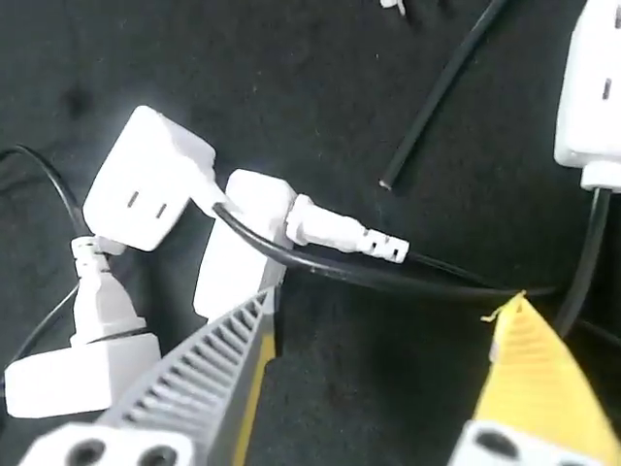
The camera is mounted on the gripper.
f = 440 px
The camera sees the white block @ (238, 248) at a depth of 14.1 centimeters.
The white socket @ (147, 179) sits 15.7 centimeters from the camera.
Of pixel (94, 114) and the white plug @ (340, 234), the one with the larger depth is pixel (94, 114).
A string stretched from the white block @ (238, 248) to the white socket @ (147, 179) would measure 4.5 centimeters.
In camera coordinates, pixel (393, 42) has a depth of 17.2 centimeters.
